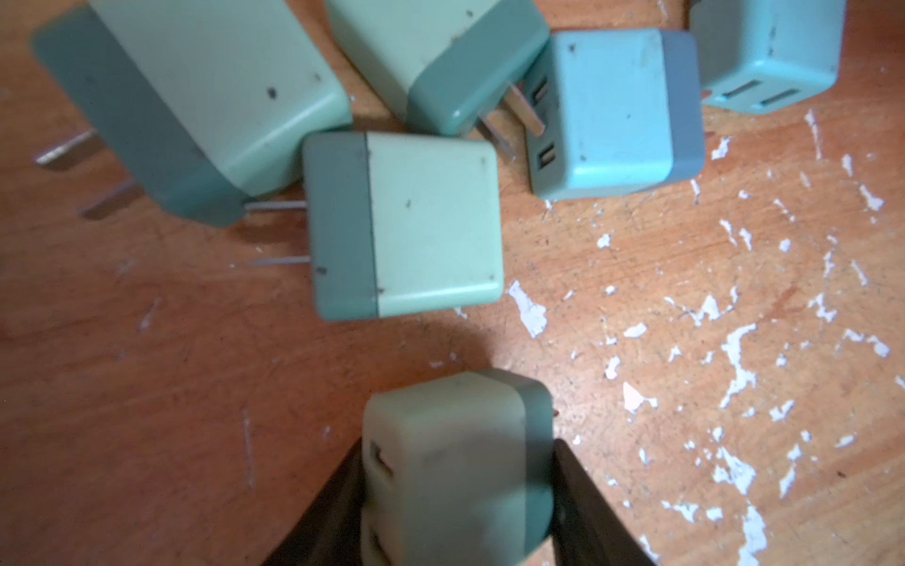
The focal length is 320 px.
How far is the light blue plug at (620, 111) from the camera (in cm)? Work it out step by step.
True span ≈ 4.7 cm
Edges: (541, 117), (701, 106)
Apparent span = √((701 - 541)² + (117 - 106)²) = 160 px
Depth = focal length · true span / apparent span = 320 · 4.7 / 160 = 9.4 cm
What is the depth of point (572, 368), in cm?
11.3
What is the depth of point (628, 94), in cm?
8.8
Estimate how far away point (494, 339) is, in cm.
10.6
